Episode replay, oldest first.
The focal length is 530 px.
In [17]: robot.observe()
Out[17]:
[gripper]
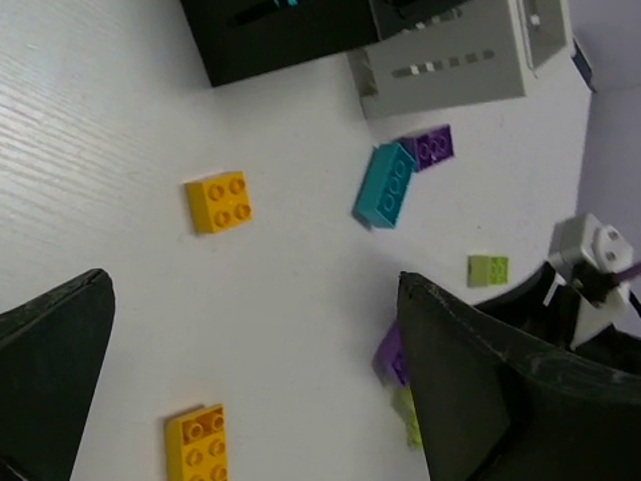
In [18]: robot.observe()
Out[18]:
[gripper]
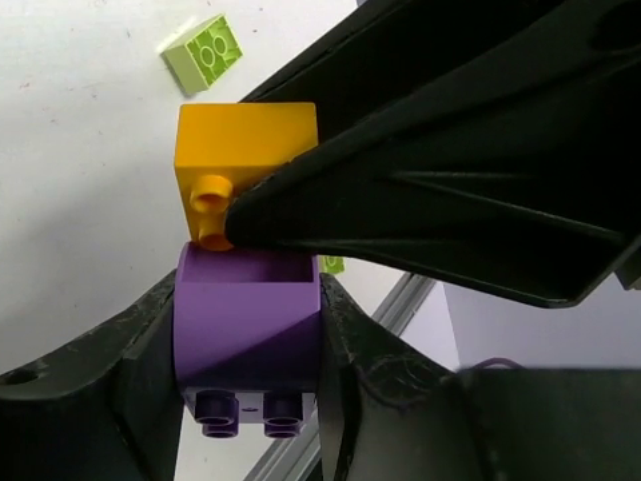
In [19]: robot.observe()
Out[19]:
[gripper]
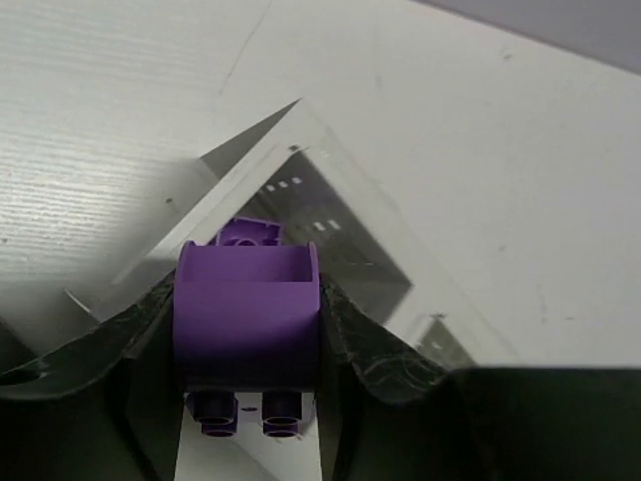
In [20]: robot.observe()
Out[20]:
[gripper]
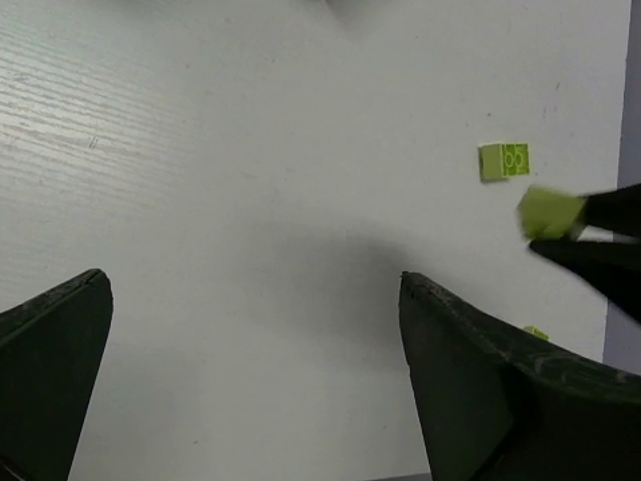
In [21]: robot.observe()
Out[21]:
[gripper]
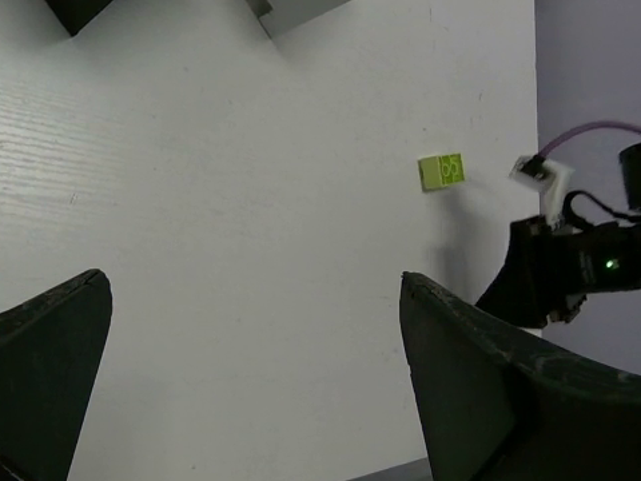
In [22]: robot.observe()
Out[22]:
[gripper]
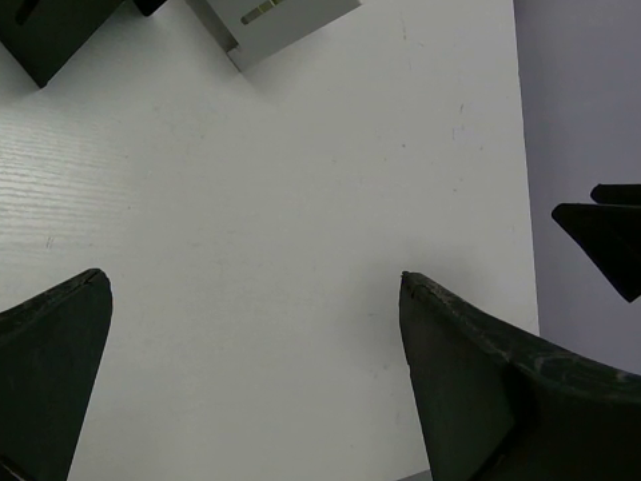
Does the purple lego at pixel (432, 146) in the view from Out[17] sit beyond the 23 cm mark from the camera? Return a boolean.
True
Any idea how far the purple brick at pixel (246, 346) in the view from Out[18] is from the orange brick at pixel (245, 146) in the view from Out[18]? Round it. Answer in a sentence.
The purple brick at pixel (246, 346) in the view from Out[18] and the orange brick at pixel (245, 146) in the view from Out[18] sit about 4 cm from each other.
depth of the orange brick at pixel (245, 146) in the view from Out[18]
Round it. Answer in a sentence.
The camera is separated from the orange brick at pixel (245, 146) in the view from Out[18] by 11 cm.
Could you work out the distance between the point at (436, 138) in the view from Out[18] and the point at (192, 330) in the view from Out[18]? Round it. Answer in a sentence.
Between the point at (436, 138) in the view from Out[18] and the point at (192, 330) in the view from Out[18], the distance is 7 cm.
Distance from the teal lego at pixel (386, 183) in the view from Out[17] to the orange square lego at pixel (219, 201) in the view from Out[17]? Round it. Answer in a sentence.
The distance of the orange square lego at pixel (219, 201) in the view from Out[17] from the teal lego at pixel (386, 183) in the view from Out[17] is about 17 cm.
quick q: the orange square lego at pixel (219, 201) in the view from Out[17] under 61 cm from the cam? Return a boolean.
True
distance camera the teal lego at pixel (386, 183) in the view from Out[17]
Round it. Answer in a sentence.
The teal lego at pixel (386, 183) in the view from Out[17] lies at roughly 43 cm from the camera.
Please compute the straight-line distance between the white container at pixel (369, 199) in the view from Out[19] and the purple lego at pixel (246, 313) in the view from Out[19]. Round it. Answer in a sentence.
In the real scene, the white container at pixel (369, 199) in the view from Out[19] and the purple lego at pixel (246, 313) in the view from Out[19] are separated by 10 cm, point to point.
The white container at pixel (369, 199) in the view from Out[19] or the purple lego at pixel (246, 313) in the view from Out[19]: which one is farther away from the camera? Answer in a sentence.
Of the white container at pixel (369, 199) in the view from Out[19] and the purple lego at pixel (246, 313) in the view from Out[19], the one farther from the camera is the white container.
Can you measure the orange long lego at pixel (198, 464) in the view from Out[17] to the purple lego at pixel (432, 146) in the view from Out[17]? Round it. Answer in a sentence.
distance from the orange long lego at pixel (198, 464) in the view from Out[17] to the purple lego at pixel (432, 146) in the view from Out[17] is roughly 33 cm
